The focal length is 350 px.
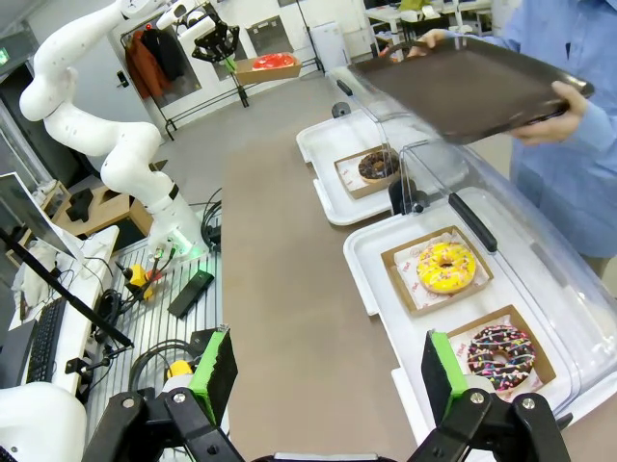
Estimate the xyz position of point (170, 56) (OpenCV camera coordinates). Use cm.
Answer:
(-165.5, -217.9, 354.5)

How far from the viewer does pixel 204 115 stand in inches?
163.54

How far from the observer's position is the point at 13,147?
2857mm

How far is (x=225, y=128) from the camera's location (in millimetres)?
3585

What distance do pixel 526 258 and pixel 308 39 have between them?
399.0 cm

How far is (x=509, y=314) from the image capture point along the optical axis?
43.4 cm

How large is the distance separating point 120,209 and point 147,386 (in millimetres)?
1994

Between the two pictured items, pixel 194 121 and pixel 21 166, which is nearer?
pixel 21 166

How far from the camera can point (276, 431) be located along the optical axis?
0.452 m

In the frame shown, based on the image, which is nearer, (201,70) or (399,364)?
(399,364)

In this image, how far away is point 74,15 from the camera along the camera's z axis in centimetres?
267.1

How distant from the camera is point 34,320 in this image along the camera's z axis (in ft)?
3.069

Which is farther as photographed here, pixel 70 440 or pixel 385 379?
pixel 385 379

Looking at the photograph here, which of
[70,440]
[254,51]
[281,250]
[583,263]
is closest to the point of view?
[70,440]

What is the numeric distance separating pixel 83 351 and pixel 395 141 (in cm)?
94.8

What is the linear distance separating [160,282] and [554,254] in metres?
0.994

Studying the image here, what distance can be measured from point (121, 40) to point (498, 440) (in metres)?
4.524

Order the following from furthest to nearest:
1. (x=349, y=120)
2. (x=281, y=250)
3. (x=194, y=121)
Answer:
1. (x=194, y=121)
2. (x=349, y=120)
3. (x=281, y=250)

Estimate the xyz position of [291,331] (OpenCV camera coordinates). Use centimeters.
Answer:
(-2.9, 15.3, 56.8)

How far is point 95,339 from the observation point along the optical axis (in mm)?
864

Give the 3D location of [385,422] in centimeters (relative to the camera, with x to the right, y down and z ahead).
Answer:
(10.1, 24.5, 41.8)

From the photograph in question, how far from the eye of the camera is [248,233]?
2.582ft

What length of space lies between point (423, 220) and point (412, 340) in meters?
0.234
